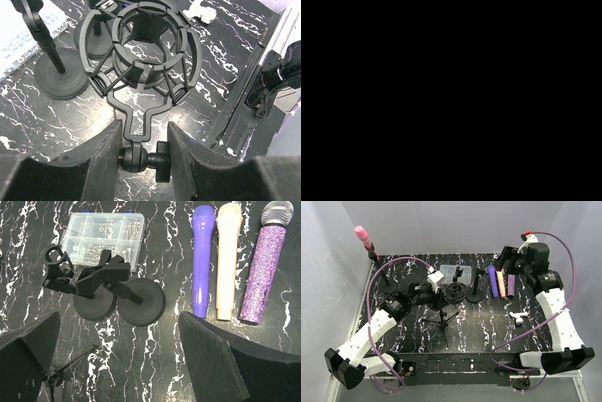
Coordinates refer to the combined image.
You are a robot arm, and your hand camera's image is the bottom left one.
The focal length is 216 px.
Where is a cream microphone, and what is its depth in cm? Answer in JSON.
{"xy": [229, 259], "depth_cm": 41.7}
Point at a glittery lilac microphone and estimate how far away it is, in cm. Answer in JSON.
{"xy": [265, 265], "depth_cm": 38.4}
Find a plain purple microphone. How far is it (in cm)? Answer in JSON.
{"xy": [201, 259], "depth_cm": 43.4}
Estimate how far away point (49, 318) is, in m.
0.127
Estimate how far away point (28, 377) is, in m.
0.098
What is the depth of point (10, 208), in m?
0.729
